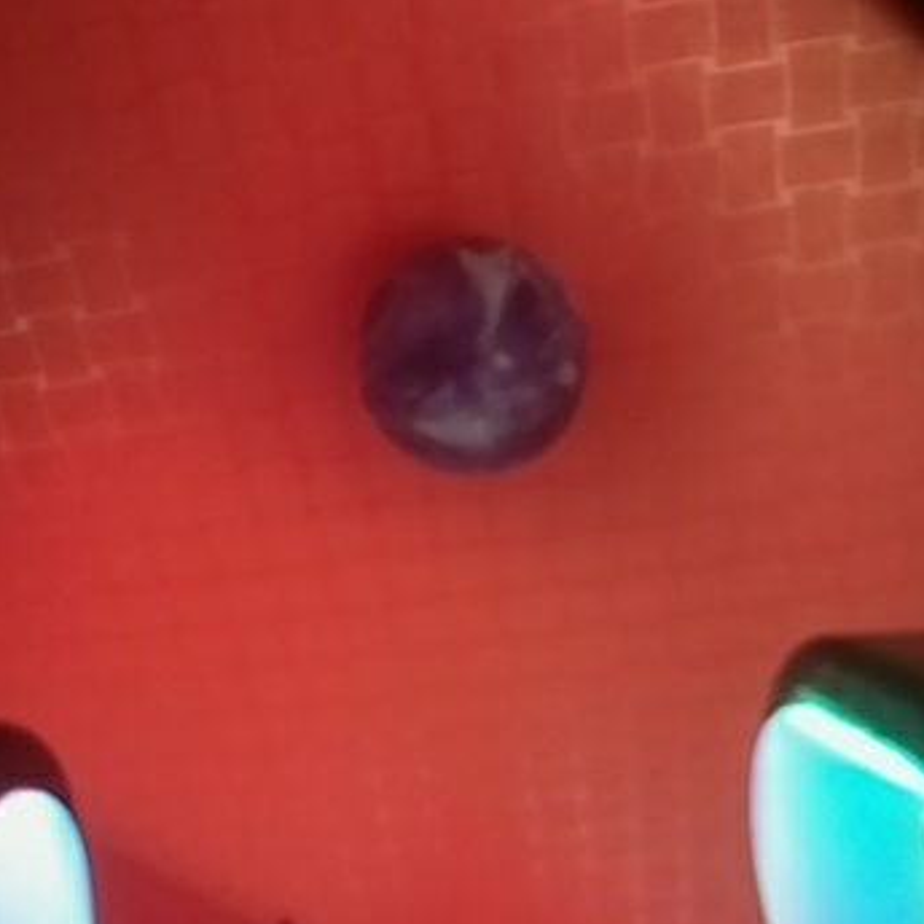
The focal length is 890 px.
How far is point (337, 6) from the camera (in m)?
0.102
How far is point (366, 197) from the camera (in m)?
0.109
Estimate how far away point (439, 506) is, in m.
0.124
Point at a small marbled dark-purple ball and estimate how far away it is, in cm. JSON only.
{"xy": [474, 355], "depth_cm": 9.5}
